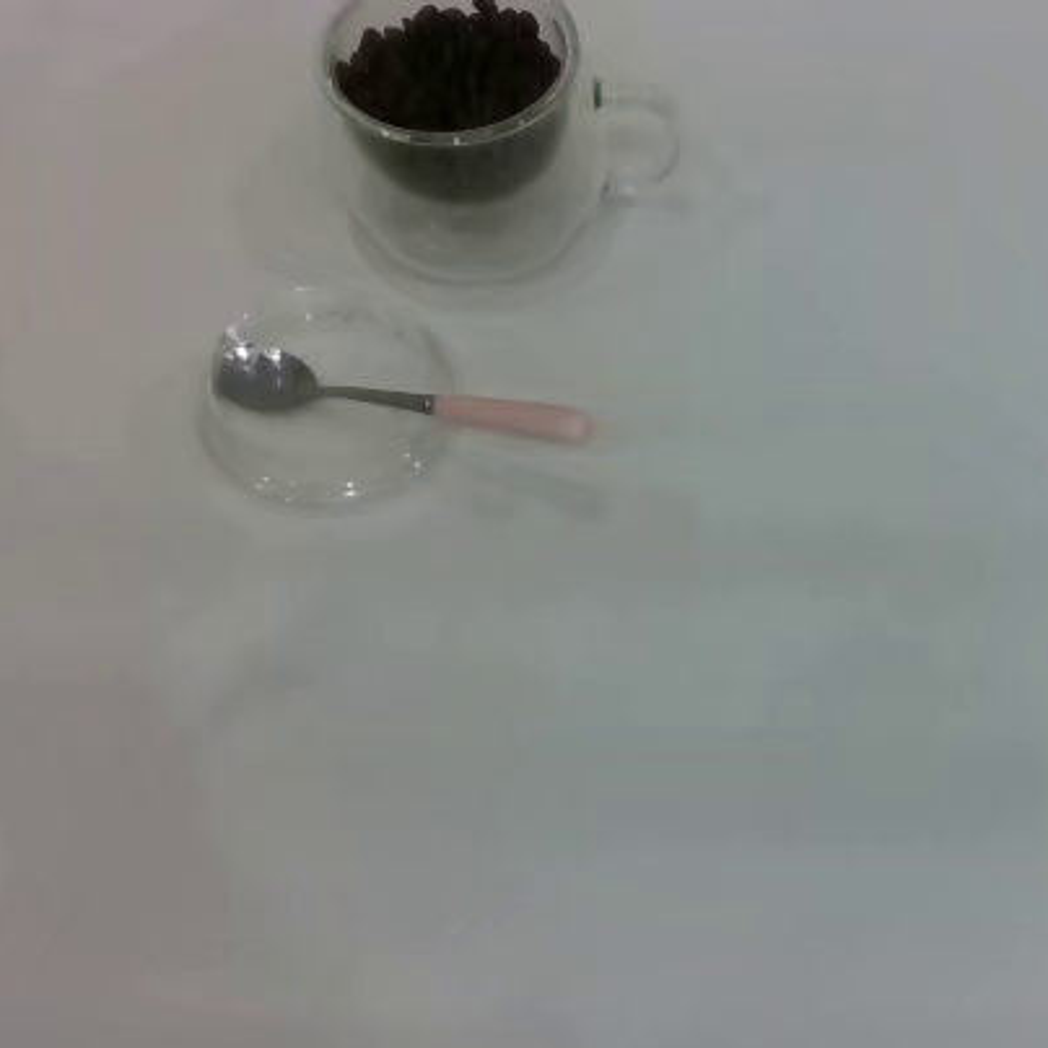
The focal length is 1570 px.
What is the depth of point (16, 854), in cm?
46.9
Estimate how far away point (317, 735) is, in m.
0.49
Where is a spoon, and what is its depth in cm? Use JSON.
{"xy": [271, 382], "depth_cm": 55.2}
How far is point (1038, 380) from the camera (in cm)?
56.7
